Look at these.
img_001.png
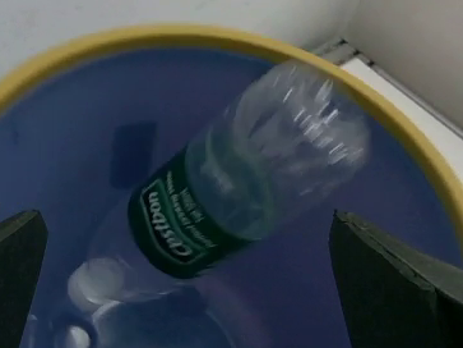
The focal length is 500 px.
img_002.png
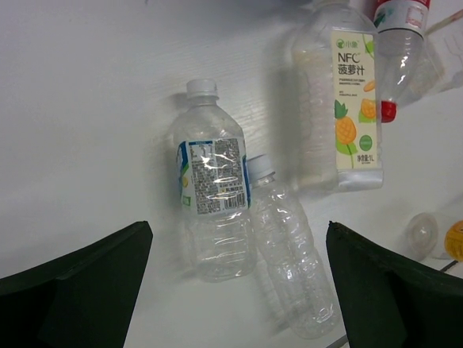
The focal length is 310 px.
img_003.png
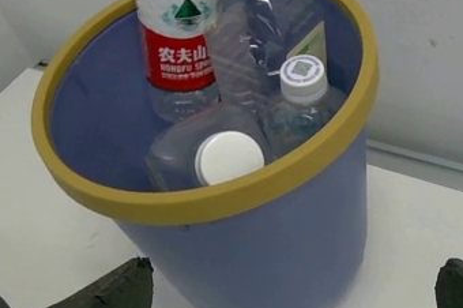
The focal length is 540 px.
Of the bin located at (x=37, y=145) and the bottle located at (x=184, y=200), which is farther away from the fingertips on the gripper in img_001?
the bin
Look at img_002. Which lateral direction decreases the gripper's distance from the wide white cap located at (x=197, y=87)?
left
